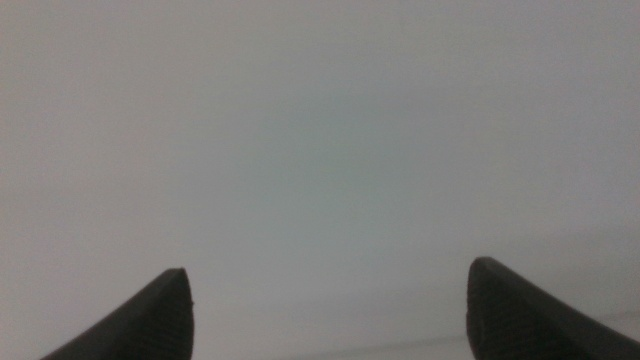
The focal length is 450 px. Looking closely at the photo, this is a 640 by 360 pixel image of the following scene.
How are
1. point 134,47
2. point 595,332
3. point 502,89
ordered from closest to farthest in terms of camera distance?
point 595,332
point 134,47
point 502,89

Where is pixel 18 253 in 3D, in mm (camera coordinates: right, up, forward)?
(-317, -77, 478)

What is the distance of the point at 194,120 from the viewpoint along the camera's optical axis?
0.44 m

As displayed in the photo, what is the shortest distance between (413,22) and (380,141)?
121 mm

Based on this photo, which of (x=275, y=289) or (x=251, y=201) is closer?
(x=251, y=201)

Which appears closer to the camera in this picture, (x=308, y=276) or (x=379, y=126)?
(x=379, y=126)

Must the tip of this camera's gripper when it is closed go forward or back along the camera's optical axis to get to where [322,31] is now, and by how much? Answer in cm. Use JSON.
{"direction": "forward", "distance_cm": 30.3}

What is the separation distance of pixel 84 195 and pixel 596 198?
0.57 metres

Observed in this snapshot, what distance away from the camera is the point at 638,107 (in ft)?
1.60

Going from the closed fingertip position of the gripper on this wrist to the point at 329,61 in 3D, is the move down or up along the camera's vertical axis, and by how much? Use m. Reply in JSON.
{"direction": "up", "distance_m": 0.145}

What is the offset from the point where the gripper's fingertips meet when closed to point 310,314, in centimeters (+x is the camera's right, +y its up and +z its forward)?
(-1.5, -13.5, 44.2)

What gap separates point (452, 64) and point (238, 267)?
319 mm

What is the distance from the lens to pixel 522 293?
0.10 meters

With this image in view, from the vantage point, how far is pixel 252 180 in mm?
480

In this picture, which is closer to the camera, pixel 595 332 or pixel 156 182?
pixel 595 332

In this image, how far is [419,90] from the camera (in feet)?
1.50

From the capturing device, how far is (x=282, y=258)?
20.66 inches

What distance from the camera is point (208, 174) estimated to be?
0.47 meters

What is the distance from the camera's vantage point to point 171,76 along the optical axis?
0.42 m

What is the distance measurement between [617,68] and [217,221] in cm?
44.7

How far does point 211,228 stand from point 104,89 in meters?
0.18

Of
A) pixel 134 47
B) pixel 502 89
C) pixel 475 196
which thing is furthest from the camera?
pixel 475 196

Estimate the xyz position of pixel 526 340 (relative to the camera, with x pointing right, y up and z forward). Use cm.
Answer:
(4.1, -3.2, 9.0)

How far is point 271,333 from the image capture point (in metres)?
0.56

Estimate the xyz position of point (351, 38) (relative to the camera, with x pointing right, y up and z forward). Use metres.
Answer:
(0.030, 0.134, 0.428)

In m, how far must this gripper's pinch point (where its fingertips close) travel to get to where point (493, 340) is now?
0.04

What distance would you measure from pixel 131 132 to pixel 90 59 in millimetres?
73
